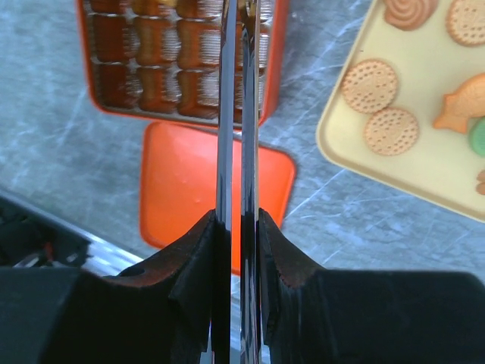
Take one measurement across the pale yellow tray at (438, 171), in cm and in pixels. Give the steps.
Real span ≈ 14.1 cm
Edges: (395, 187), (453, 41)
Span in pixels = √((453 - 395)² + (187 - 41)²) = 157 px
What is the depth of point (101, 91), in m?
0.303
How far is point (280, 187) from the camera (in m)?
0.348
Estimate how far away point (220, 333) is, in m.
0.112
